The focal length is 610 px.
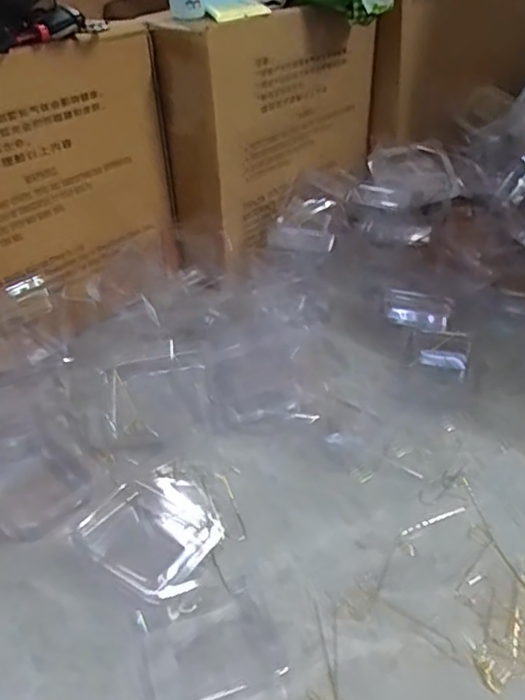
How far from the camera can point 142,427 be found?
1.577 ft

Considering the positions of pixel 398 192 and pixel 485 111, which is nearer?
pixel 398 192

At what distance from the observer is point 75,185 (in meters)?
0.56

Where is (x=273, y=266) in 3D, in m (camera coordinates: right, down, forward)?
(0.010, -0.083, 0.601)

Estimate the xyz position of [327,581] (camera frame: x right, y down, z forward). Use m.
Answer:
(0.040, 0.142, 0.394)

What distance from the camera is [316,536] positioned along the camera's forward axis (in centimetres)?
42.1

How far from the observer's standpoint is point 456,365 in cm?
55.8

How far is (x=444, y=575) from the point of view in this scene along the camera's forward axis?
15.60 inches

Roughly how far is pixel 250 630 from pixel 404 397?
235 millimetres

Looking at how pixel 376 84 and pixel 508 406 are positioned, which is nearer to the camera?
pixel 508 406

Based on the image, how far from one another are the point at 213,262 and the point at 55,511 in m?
0.31

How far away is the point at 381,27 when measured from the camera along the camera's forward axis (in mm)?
690

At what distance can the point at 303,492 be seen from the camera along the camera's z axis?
0.45 metres

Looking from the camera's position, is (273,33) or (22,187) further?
(273,33)

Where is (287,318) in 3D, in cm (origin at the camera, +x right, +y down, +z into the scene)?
(2.3, -3.0, 57.1)

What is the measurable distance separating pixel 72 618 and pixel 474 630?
234 millimetres

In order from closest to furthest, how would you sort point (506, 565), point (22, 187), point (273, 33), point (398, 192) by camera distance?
point (506, 565) < point (22, 187) < point (273, 33) < point (398, 192)

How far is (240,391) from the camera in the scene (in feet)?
1.67

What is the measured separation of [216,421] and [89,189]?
0.835 feet

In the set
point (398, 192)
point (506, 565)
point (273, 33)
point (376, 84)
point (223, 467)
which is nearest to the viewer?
point (506, 565)

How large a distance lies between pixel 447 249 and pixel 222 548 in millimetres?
428

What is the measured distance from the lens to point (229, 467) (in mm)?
467

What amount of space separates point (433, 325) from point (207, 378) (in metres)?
0.22
